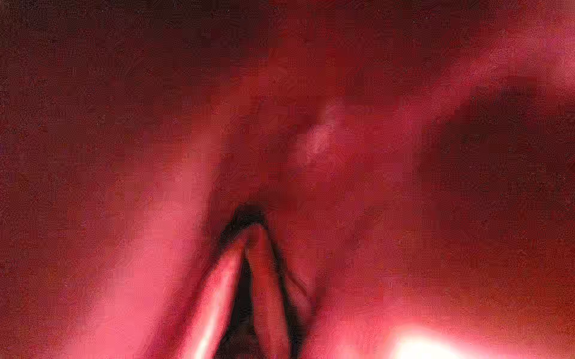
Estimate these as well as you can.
From the camera, how far is the point at (289,340) (m)? Reply in plain English.
I'd say 0.064 metres.

How far is the point at (289,340) located from the point at (296,287) (m)? Reply in plain English.
Around 0.016 metres.

Tell me the distance between the camera and the point at (296,287). [m] Reply in plain English.
Somewhere near 0.076 metres.

